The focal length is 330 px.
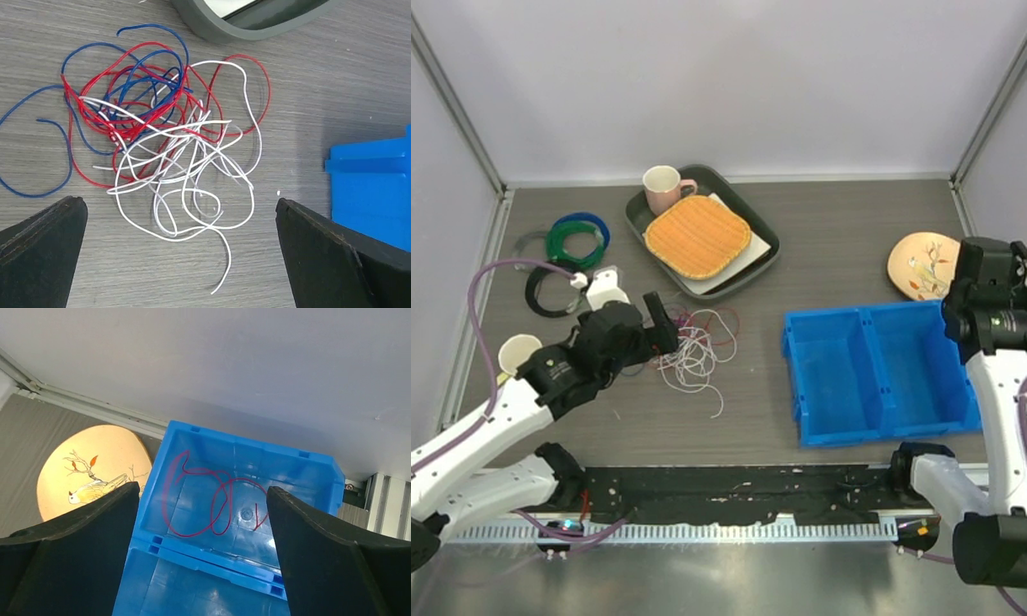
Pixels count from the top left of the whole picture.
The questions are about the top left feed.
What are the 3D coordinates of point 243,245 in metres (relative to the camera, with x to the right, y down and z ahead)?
(0.039, 0.095, 0.344)

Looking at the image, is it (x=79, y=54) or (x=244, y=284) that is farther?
(x=244, y=284)

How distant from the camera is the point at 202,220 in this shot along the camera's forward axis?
0.327 m

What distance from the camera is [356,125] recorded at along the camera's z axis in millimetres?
422

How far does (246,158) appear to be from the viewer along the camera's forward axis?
351 mm

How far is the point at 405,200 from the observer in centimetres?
30.6

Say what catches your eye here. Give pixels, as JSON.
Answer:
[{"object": "cables", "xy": [161, 136]}]

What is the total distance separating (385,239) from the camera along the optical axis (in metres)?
0.328

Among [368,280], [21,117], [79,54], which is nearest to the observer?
[368,280]

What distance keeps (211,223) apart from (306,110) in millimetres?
173

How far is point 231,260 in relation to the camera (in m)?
0.337

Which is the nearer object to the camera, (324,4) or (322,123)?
(324,4)

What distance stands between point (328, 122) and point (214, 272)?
8.74 inches

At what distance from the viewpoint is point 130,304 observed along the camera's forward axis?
0.954ft

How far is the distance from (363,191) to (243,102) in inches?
6.13

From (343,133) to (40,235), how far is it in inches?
15.15

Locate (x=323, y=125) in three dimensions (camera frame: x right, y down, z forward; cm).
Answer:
(13.9, -3.3, 39.9)

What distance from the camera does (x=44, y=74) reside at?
272 mm
